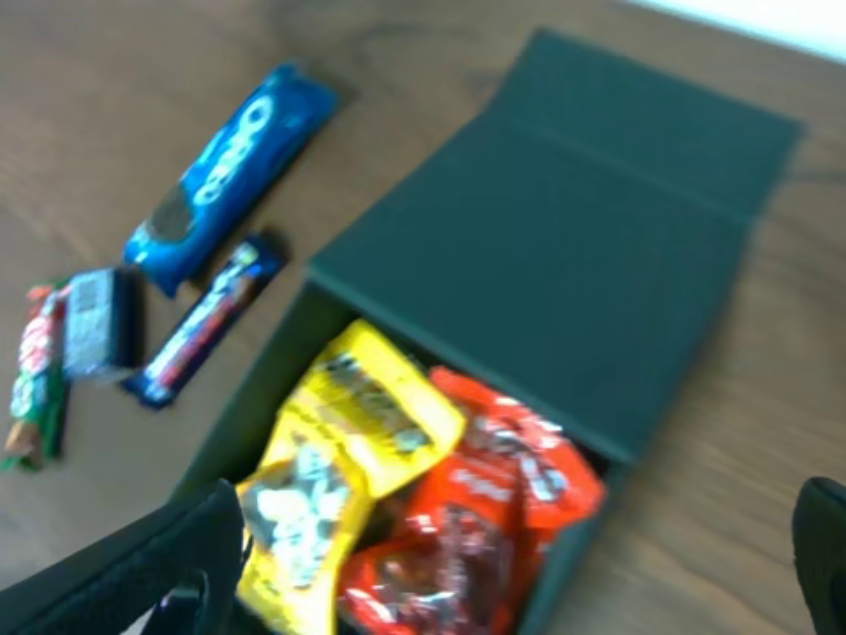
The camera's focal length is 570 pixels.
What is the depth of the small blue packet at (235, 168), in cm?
39.8
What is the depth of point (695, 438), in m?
0.332
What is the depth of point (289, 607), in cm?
30.0
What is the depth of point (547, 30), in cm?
41.8
